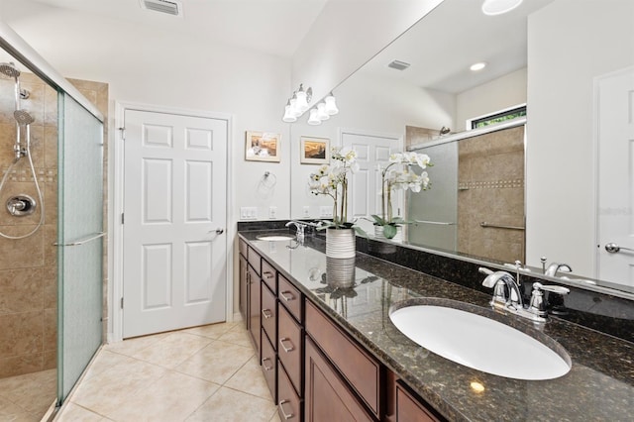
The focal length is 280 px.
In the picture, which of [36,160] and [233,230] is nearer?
[36,160]

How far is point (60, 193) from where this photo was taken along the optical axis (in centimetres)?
163

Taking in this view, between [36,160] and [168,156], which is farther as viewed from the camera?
[168,156]

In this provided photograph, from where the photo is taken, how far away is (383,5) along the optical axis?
1.62 meters

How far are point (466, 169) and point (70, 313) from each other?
2329mm

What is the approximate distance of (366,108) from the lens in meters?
1.86

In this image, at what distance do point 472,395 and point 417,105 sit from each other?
125 cm

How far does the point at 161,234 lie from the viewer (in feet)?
8.36

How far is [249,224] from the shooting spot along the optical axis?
2.85 m

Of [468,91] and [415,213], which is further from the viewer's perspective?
[415,213]

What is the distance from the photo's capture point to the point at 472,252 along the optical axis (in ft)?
3.70

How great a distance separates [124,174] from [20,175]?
2.01 feet

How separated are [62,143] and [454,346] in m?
2.17

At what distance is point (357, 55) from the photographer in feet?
6.30

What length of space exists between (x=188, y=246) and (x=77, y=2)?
2095 mm

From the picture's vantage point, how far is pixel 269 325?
1.63 metres

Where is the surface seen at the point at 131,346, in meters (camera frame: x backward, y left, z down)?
(-2.34, 1.52, 1.11)

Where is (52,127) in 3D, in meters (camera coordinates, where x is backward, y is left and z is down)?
(-2.05, 1.91, -0.60)

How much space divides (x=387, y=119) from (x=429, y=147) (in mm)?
399

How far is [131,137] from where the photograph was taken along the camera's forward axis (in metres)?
2.43

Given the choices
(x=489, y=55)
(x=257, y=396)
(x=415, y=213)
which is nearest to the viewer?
(x=489, y=55)

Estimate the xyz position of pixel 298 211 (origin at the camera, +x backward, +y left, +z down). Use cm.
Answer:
(-284, 18, 0)

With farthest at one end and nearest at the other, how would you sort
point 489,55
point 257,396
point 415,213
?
point 257,396 > point 415,213 > point 489,55
